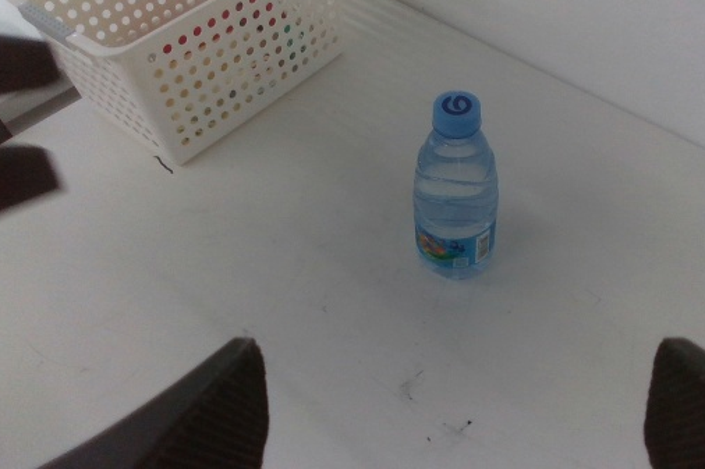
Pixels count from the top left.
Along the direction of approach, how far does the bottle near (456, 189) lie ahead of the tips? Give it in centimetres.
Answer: 31.9
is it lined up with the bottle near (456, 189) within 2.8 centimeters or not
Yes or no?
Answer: No
